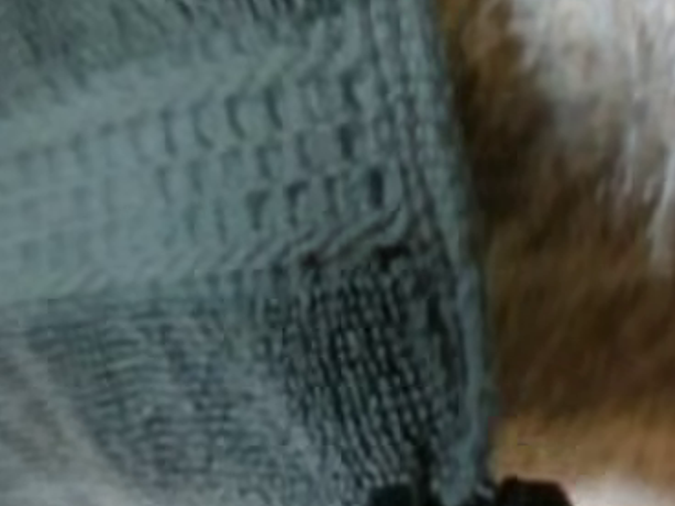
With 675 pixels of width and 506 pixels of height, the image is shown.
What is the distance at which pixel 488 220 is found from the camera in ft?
0.411

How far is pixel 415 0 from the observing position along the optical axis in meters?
0.110

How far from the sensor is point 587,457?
138 millimetres

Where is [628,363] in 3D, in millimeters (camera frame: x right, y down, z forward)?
(34, 13, 128)

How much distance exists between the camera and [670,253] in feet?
0.390

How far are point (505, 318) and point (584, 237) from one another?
0.014m

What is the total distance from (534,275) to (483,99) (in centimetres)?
2.2

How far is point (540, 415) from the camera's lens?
0.453ft

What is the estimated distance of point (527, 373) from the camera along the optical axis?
13.5cm

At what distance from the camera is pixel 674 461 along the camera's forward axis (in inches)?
5.19

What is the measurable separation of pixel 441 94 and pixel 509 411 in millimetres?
45

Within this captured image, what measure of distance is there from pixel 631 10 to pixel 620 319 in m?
0.036

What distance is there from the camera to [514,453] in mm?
143

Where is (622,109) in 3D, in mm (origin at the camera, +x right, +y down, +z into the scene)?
(30, -15, 114)

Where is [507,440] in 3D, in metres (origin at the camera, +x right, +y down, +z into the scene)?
(0.022, 0.024, 0.142)

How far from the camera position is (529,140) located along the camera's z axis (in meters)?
0.121
